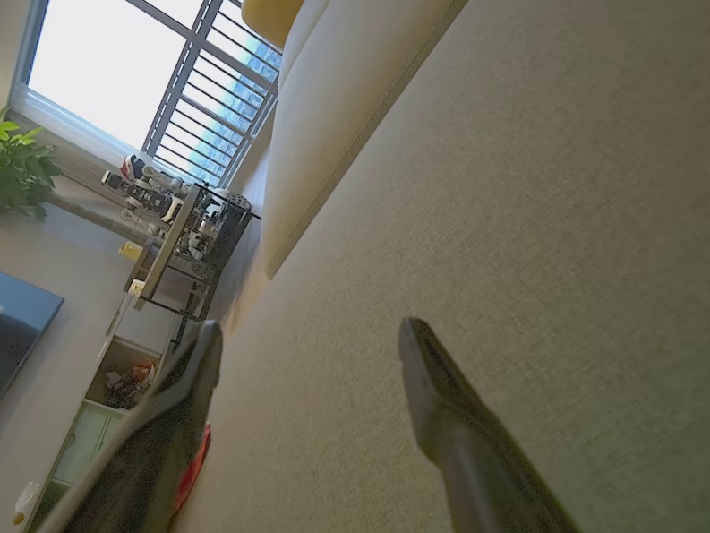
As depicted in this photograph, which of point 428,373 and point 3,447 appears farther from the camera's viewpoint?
point 3,447

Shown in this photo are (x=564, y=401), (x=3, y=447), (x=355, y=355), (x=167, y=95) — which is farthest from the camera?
(x=167, y=95)

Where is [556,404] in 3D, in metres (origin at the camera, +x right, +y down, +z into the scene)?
(0.072, 0.050, 0.164)

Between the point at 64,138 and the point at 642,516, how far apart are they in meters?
4.691

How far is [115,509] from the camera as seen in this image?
0.056 m

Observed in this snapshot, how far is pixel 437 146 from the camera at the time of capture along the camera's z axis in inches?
11.88

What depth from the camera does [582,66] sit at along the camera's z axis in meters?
0.222

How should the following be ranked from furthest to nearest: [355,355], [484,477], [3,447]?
1. [3,447]
2. [355,355]
3. [484,477]

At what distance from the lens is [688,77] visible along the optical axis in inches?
6.86

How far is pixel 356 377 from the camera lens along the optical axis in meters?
0.261

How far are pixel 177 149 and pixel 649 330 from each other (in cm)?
458.8

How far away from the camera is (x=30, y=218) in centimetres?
323.9

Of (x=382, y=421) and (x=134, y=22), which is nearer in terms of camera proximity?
(x=382, y=421)

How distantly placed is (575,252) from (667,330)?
46 millimetres

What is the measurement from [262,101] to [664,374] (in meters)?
4.284

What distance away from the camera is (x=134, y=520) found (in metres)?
0.058

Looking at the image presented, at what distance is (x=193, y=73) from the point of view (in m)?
3.854

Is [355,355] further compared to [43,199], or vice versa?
[43,199]

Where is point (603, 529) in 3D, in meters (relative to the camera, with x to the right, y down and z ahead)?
(0.077, 0.082, 0.139)

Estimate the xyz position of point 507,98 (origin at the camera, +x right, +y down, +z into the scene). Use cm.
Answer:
(8.3, -9.3, 26.1)

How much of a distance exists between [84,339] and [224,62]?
2.585m

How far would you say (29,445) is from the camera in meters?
2.173

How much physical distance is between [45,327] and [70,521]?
3.270 metres
